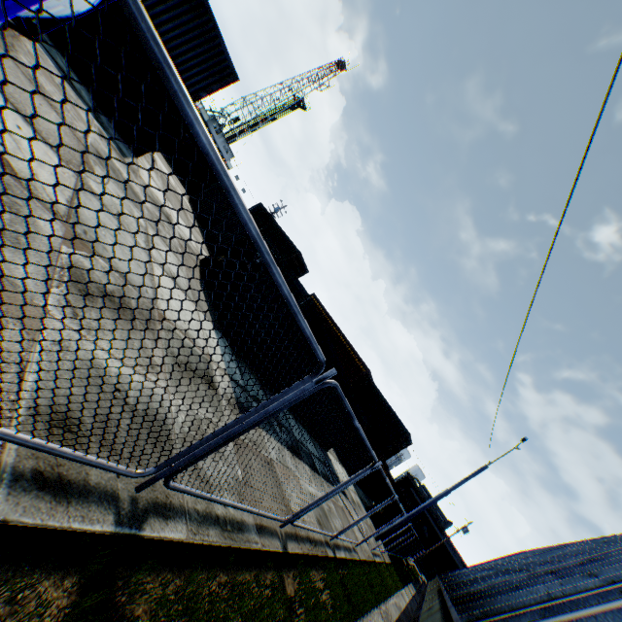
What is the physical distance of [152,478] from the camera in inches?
117

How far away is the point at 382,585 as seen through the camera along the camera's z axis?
12.3 metres

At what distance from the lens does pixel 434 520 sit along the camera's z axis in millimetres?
54344

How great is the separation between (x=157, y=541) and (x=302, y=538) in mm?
4626

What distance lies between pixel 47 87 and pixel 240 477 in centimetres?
917

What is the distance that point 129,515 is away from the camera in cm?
274

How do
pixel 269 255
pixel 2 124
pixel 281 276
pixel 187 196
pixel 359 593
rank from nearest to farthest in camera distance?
pixel 269 255 < pixel 281 276 < pixel 2 124 < pixel 359 593 < pixel 187 196

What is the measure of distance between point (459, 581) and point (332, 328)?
21.5 metres

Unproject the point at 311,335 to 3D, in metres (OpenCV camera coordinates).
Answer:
(0.00, 0.21, 2.60)

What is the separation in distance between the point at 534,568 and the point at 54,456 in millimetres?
15089

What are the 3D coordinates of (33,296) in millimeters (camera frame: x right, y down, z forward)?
(-2746, -139, 3078)

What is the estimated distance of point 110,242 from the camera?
18.2 ft

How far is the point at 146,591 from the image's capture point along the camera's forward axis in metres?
2.63

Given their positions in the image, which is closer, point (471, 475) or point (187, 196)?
point (471, 475)

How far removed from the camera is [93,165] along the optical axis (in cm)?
697

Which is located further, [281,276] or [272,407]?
[272,407]

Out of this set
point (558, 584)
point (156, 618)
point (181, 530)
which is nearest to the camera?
point (156, 618)

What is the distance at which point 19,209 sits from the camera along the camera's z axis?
11.9 ft

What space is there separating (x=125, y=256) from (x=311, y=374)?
4.80 metres

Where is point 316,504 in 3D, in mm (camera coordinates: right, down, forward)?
(100, 3612, 5793)

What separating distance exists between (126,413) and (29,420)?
3.73 feet

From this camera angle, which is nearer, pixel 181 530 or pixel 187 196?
pixel 181 530

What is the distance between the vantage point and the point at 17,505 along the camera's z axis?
6.48 ft
